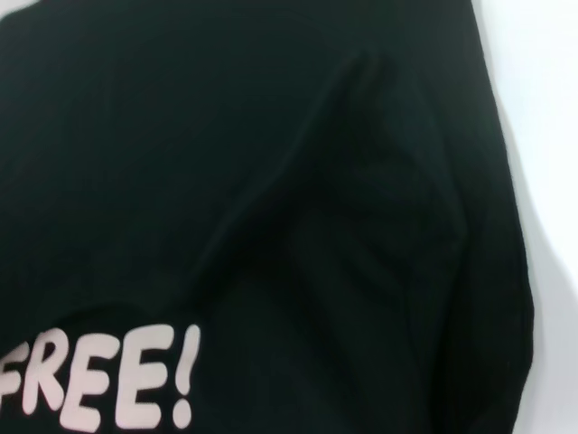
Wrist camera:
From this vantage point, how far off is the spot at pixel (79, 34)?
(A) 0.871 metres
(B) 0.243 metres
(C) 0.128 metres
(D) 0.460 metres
(D)

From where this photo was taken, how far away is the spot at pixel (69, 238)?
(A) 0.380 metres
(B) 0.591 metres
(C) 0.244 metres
(A)

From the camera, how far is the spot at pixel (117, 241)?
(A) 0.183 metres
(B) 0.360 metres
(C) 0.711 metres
(B)

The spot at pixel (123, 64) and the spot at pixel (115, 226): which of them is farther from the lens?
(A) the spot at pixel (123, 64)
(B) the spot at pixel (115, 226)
(A)

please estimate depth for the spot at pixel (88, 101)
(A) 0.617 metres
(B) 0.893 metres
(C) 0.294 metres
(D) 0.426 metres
(D)

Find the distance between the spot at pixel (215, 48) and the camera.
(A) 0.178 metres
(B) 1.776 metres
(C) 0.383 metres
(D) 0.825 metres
(C)

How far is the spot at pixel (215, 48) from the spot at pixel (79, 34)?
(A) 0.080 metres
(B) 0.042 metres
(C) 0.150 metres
(C)

